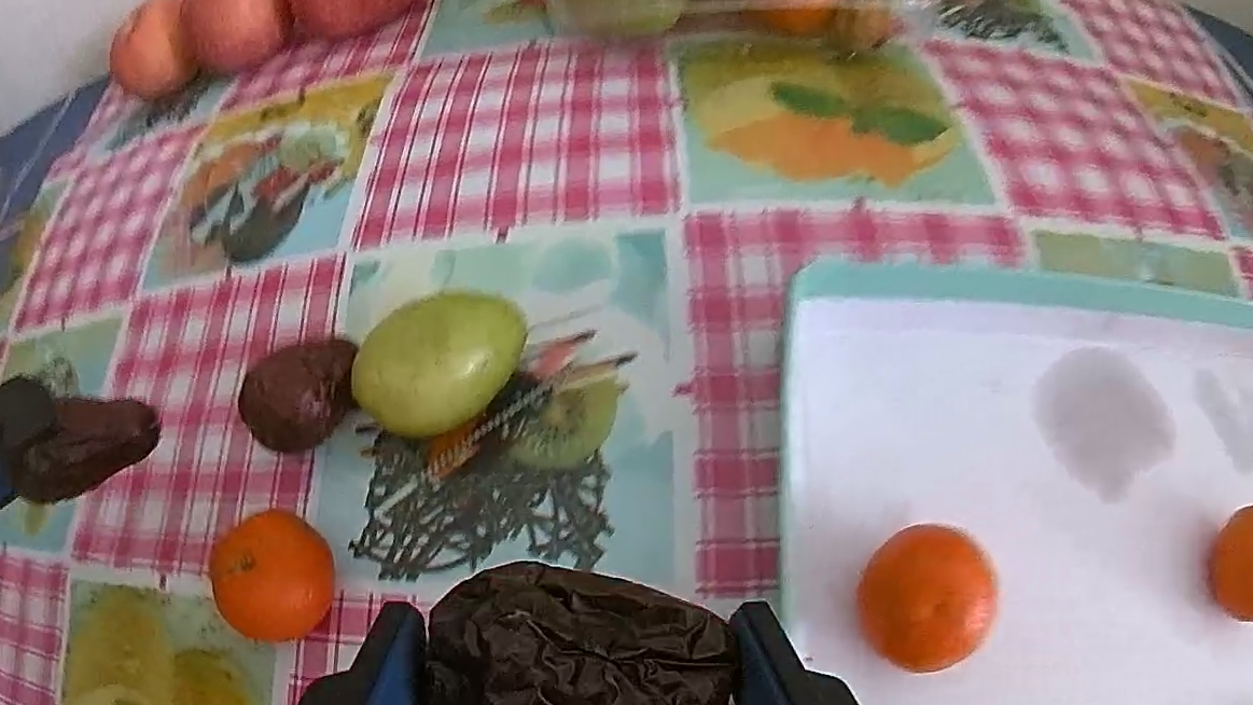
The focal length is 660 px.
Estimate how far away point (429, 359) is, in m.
0.164
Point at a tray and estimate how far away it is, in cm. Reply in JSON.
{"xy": [1079, 423], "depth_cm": 15.1}
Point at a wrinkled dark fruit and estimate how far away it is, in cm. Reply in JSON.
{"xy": [546, 666], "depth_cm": 9.2}
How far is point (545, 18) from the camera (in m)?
0.258
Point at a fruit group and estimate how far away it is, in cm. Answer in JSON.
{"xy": [929, 589], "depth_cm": 12.3}
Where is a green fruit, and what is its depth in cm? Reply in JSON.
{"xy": [439, 360], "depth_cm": 16.4}
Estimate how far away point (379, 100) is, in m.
0.250
